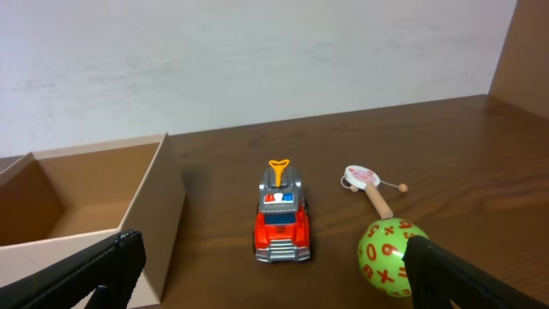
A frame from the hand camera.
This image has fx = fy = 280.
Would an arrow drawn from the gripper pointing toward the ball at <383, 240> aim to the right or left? right
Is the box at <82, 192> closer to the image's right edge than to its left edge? no
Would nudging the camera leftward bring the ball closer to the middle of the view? no
